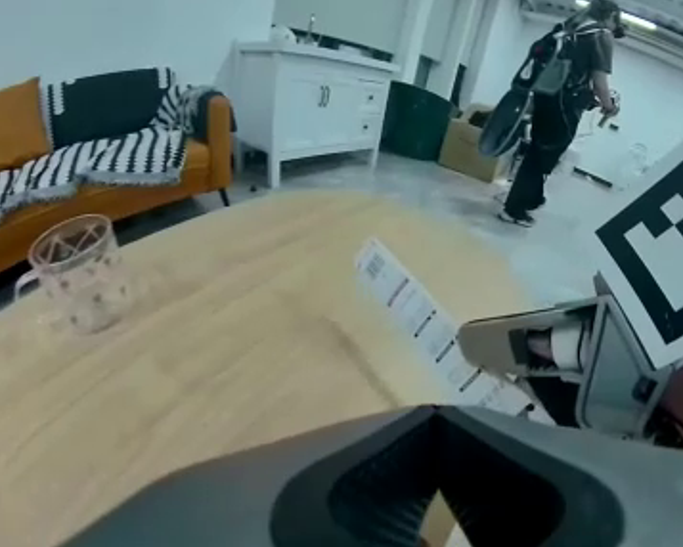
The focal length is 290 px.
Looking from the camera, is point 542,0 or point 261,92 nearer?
point 261,92

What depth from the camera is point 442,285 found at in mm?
378

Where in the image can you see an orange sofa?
(8,144)

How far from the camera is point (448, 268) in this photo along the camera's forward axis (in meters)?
0.412

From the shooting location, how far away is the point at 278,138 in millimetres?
1607

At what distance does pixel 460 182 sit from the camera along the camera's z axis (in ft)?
7.321

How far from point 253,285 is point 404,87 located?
2509 millimetres

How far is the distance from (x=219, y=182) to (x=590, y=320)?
4.656ft

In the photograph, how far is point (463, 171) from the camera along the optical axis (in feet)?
8.113

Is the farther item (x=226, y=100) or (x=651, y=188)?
(x=226, y=100)

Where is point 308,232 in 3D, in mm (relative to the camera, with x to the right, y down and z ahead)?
(-52, -64, 469)

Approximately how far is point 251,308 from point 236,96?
184.1 centimetres

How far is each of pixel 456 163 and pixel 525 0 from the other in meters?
4.043

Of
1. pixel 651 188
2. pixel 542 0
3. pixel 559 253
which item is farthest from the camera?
pixel 542 0

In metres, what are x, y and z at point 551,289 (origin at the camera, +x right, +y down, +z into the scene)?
(0.955, 0.085, 1.103)

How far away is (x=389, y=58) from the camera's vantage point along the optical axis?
262.5 centimetres

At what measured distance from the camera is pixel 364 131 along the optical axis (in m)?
2.042

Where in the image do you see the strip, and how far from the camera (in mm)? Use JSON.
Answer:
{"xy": [414, 316], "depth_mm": 243}

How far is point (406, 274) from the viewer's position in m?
0.257
